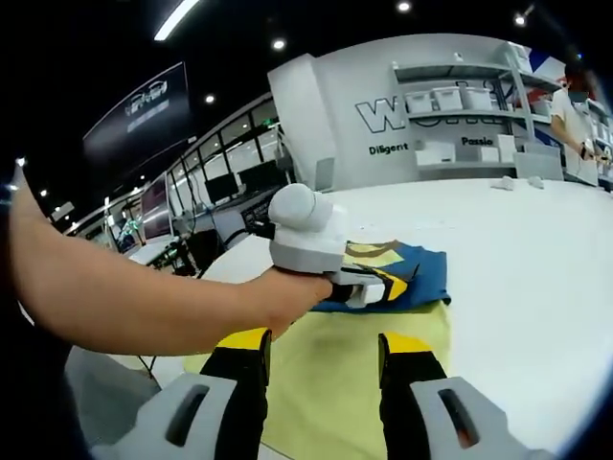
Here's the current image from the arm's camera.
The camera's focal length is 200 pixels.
- camera range gap pixel <428, 112> over pixel <351, 300> (inches): 49.5
- dist the template at <426, 321> to the garment at <429, 273> (inches): 3.9
- sensor-to-template at <426, 321> distance (inches): 8.8
- deeper object, the garment at <429, 273> vs pixel <272, 81>: pixel <272, 81>
